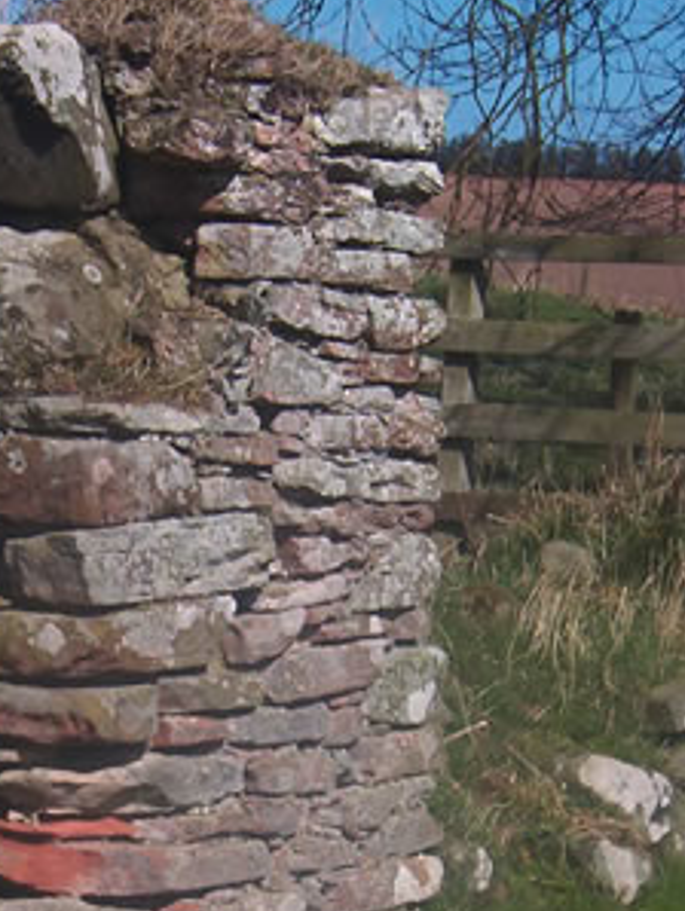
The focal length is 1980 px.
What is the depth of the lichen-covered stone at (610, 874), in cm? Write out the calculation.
Edges: (582, 840), (645, 888)
Actual size ≈ 28.4 cm
Size in pixels = sqrt((645 - 582)^2 + (888 - 840)^2) = 79 px
Distance from the camera = focal length * actual size / size in pixels = 1980 * 28.4 / 79 = 711.8 cm
